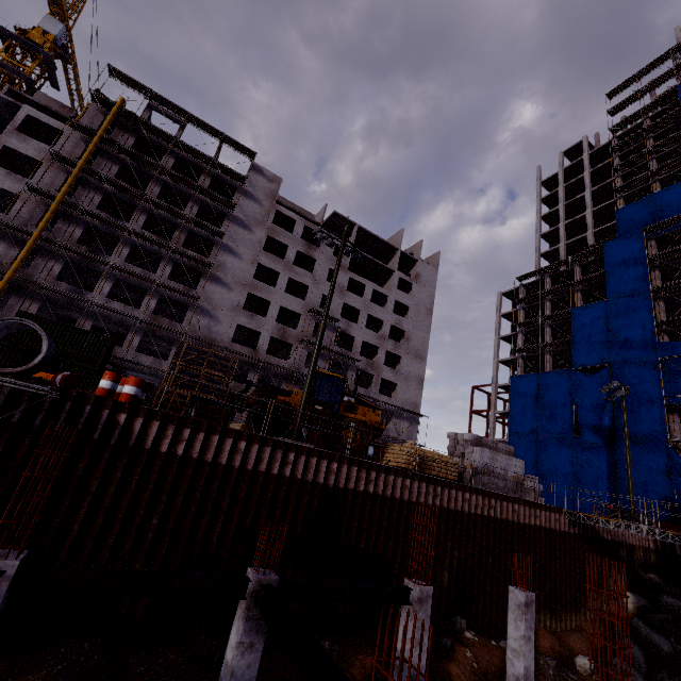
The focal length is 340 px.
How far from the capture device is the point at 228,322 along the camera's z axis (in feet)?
122

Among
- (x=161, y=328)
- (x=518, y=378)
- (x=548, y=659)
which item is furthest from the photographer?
(x=518, y=378)

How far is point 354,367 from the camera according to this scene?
44.0 m

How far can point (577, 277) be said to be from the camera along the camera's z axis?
151 ft

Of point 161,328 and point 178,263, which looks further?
point 178,263

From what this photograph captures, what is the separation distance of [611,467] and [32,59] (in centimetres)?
8187

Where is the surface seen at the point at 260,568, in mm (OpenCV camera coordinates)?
(-1982, 5630, 8398)

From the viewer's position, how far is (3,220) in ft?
91.5

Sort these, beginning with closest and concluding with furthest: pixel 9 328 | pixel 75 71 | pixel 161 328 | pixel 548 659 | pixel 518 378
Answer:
pixel 9 328 → pixel 548 659 → pixel 161 328 → pixel 518 378 → pixel 75 71

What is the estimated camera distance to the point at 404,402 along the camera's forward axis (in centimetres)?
4694

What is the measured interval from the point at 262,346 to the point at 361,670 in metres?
30.8

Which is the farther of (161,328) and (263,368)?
(263,368)

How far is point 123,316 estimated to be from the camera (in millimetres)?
32062

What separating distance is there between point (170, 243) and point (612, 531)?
45087mm

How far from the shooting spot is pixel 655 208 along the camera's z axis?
42.6 meters

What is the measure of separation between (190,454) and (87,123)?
3959 centimetres

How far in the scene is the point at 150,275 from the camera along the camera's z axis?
3416 centimetres

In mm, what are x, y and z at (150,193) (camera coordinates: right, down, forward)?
(-19820, -15378, 35531)

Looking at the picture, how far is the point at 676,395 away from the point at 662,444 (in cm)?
477

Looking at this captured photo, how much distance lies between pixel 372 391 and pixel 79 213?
3656 cm

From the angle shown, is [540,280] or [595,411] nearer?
[595,411]

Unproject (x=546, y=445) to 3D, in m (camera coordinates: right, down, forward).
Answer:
(24.23, 12.33, 40.06)

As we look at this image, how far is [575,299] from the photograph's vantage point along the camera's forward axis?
148 ft
